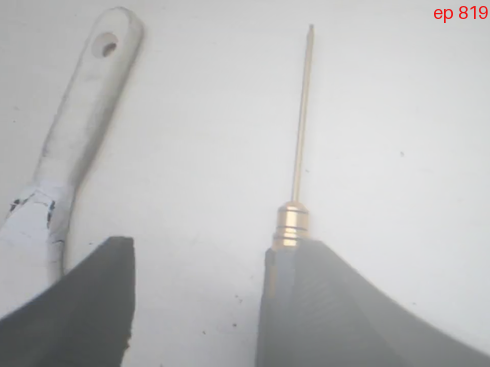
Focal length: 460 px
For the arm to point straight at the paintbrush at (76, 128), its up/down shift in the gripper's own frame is 0.7 cm up.
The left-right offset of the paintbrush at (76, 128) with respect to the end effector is 6.6 cm left.
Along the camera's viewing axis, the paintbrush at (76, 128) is 22.3 cm out.
